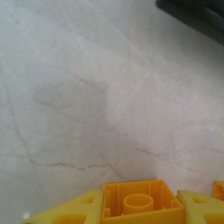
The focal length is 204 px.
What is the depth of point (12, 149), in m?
0.088
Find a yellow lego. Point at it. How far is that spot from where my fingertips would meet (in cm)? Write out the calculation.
Where the fingertips would meet: pixel (143, 201), depth ~ 9.3 cm
Yellow lego: pixel (142, 223), depth ~ 7.1 cm
Forward = object depth - fingertip depth = 7.1 - 9.3 = -2.2 cm
Right of the fingertips ~ -0.1 cm
Down from the fingertips ~ -0.1 cm
Total distance = sqrt(forward**2 + right**2 + down**2) = sqrt((-2.2)**2 + (-0.1)**2 + (-0.1)**2) = 2.2 cm
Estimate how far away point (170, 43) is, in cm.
10.5
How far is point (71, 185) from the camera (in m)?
0.097
